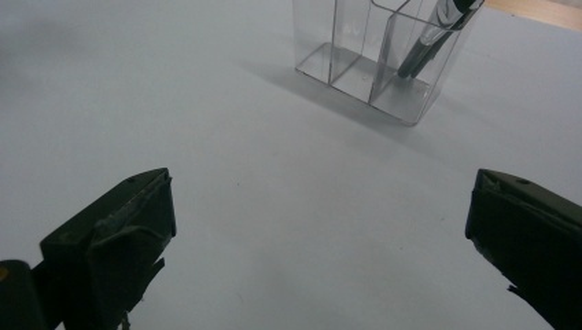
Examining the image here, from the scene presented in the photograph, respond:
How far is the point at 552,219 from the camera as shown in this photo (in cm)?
6.4

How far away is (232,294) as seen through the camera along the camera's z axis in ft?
0.581

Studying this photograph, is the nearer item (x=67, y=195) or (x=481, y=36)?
(x=67, y=195)

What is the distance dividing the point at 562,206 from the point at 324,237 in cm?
13.9

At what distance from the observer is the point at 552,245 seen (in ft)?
0.210

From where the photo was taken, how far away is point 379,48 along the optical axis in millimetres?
211

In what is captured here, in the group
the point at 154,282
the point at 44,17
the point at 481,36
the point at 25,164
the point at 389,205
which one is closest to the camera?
the point at 154,282

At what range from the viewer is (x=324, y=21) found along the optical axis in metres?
0.227

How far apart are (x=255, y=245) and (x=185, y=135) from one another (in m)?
0.115

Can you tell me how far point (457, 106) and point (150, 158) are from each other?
0.857 feet

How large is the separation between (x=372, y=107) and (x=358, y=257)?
0.132 m

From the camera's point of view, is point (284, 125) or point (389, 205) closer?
point (389, 205)

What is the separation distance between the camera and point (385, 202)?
20.7 centimetres

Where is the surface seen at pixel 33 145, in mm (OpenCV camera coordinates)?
(-217, -17, 251)

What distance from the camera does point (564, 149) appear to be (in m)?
0.228

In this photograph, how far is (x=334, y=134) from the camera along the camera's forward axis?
24.3 cm

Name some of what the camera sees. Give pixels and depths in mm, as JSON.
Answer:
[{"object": "dark pen", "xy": [431, 37], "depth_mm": 183}, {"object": "organiser", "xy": [369, 58], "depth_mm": 223}]

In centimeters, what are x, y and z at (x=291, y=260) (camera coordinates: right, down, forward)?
(0.1, 6.0, 18.7)
